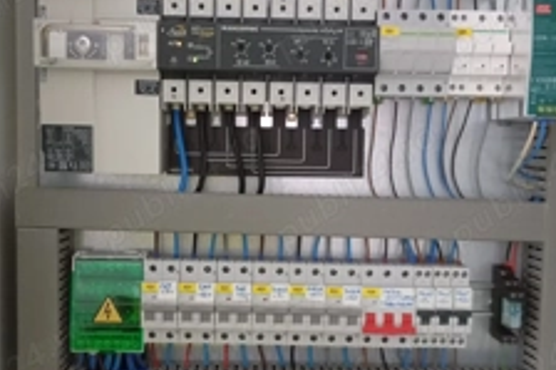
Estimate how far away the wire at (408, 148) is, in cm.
82.1
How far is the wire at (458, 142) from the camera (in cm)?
81.9
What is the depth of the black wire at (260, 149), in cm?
78.7
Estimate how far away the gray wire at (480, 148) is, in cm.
80.4
